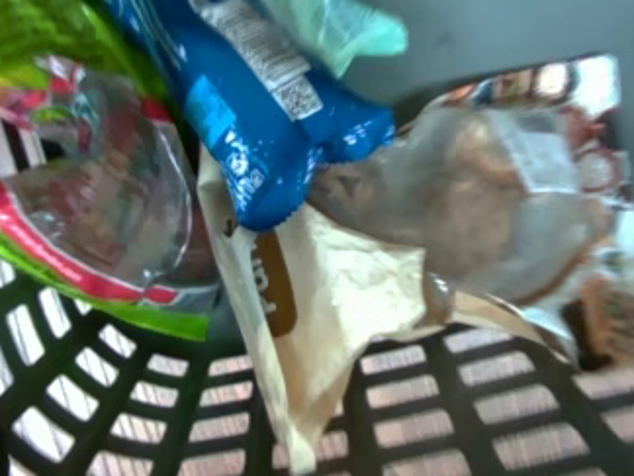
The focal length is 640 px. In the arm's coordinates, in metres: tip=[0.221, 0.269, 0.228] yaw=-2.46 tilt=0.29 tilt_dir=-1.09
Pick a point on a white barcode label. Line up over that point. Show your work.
White barcode label: pixel (272, 55)
Spot straight below the gripper: (307, 251)
Error right in the image ≈ -0.013 m
Error up in the image ≈ 0.067 m
Image right, in the arm's axes = (cos(yaw), sin(yaw)) = (cos(-2.46), sin(-2.46)) = (-0.777, -0.630)
Image up, in the arm's axes = (-sin(yaw), cos(yaw)) = (0.630, -0.777)
Move = error right × image right + error up × image up = -0.013 × (-0.777, -0.630) + 0.067 × (0.630, -0.777) = (0.052, -0.044) m
New position = tip + move = (0.221, 0.269) + (0.052, -0.044) = (0.273, 0.225) m
Length of the move = √(0.052² + (-0.044)²) = 0.068 m
Already lined up (within 0.02 m)? 0.068 ≥ 0.02, so no
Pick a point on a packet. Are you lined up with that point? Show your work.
Packet: pixel (89, 220)
Spot straight below the gripper: (307, 251)
Error right in the image ≈ -0.075 m
Error up in the image ≈ 0.011 m
Image right, in the arm's axes = (cos(yaw), sin(yaw)) = (cos(-2.46), sin(-2.46)) = (-0.777, -0.630)
Image up, in the arm's axes = (-sin(yaw), cos(yaw)) = (0.630, -0.777)
Move = error right × image right + error up × image up = -0.075 × (-0.777, -0.630) + 0.011 × (0.630, -0.777) = (0.065, 0.039) m
New position = tip + move = (0.221, 0.269) + (0.065, 0.039) = (0.286, 0.308) m
Length of the move = √(0.065² + 0.039²) = 0.076 m
Lined up (within 0.02 m)? 0.076 ≥ 0.02, so no
